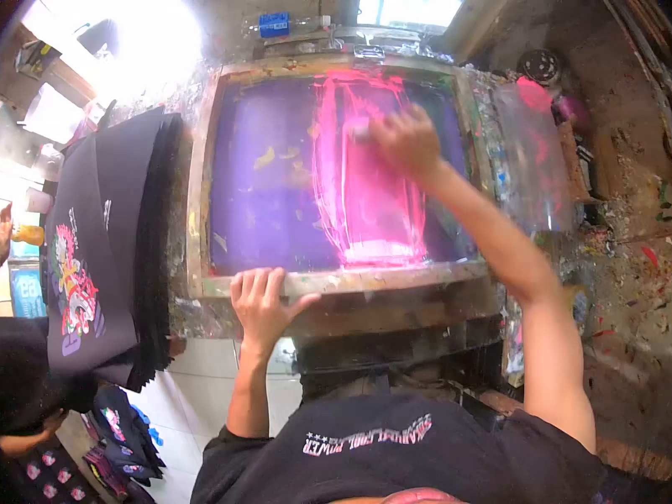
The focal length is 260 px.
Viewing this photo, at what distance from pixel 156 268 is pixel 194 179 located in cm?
18.0

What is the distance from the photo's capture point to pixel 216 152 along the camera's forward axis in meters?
0.429

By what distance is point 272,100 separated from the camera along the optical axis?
0.437 metres

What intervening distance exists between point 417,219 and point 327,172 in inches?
7.10

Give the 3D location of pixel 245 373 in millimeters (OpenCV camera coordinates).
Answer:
(-150, 199, 371)

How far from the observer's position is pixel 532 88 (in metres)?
0.439

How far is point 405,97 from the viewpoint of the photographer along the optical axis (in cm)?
45.2

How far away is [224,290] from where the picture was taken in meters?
0.385

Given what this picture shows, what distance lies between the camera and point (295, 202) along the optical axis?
435mm

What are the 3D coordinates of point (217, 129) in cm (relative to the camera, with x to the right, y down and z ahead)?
(-23.4, -23.8, 42.5)

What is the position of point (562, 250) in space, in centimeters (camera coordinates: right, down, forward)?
(56.4, -0.3, 46.0)

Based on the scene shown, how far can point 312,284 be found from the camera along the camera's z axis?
0.392m

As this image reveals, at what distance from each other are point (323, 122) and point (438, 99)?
25.4cm

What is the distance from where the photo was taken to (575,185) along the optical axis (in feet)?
1.422

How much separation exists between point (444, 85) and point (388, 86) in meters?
0.128

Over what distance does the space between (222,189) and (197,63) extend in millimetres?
373

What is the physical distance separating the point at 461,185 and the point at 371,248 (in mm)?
183

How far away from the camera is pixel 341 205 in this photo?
0.441m
